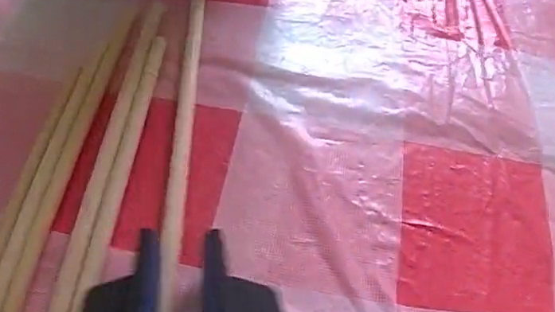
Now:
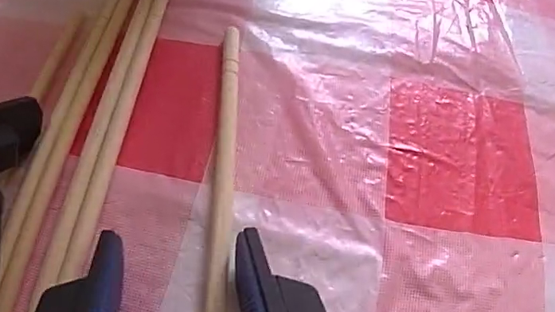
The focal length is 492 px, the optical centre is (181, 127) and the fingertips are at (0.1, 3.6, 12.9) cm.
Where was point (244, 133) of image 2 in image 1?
[246, 210]
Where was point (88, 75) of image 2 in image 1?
[78, 140]
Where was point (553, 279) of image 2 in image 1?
out of view
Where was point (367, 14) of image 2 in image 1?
[378, 68]
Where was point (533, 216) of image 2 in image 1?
[549, 290]
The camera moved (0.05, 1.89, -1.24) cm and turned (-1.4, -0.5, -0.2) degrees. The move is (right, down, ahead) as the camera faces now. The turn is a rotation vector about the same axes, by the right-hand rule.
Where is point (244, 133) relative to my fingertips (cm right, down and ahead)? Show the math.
Same point in image 1: (246, 210)
Lens distortion: small
With the camera's turn undone = (246, 210) rotated by (1.4, 0.5, 0.2) degrees = (250, 198)
Disparity in y = 198 − 133 = 65 px
Pixels from centre = 198 − 127 = 71 px
Depth = (focal length × move down − pixels from centre × move ahead) ÷ disparity = (492 × 1.89 − 71 × (-1.24)) ÷ 65 = (929.88 − (-88.04)) ÷ 65 = 1017.92 ÷ 65 = 15.7 cm
Right of the camera = (x − centre x) × depth ÷ focal length = (244 − 181) × 15.7 ÷ 492 = 2.0 cm
Down from the camera = (y − centre y) × depth ÷ focal length = (133 − 127) × 15.7 ÷ 492 = 0.2 cm
Offset = (right, down, depth) − fingertips = (2.0, 0.2, 15.7) − (0.1, 3.6, 12.9) = (1.9, -3.4, 2.8) cm
If I closed now, would that point be between the fingertips? no
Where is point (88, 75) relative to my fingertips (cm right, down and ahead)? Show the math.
Same point in image 1: (78, 140)
Lens distortion: small
With the camera's turn undone = (78, 140) rotated by (1.4, 0.5, 0.2) degrees = (82, 128)
Disparity in y = 128 − 75 = 53 px
Pixels from centre = 128 − 127 = 1 px
Depth = (focal length × move down − pixels from centre × move ahead) ÷ disparity = (492 × 1.89 − 1 × (-1.24)) ÷ 53 = (929.88 − (-1.24)) ÷ 53 = 931.12 ÷ 53 = 17.6 cm
Right of the camera = (x − centre x) × depth ÷ focal length = (88 − 181) × 17.6 ÷ 492 = -3.3 cm
Down from the camera = (y − centre y) × depth ÷ focal length = (75 − 127) × 17.6 ÷ 492 = -1.9 cm
Offset = (right, down, depth) − fingertips = (-3.3, -1.9, 17.6) − (0.1, 3.6, 12.9) = (-3.4, -5.5, 4.7) cm
If I closed now, would that point be between the fingertips? no
